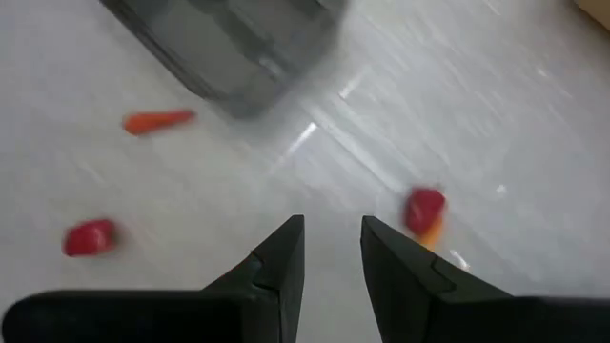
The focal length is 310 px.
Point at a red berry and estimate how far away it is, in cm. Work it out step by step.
Position in the image: (90, 237)
Opposite edges: (65, 238), (114, 236)
Apparent size = sqrt((114 - 65)**2 + (238 - 236)**2) = 49 px
Actual size ~ 3.5 cm
Depth = focal length * actual size / apparent size = 310 * 3.5 / 49 = 22.1 cm
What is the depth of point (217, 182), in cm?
25.2
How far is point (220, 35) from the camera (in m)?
0.26
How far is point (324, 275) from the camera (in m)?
0.24
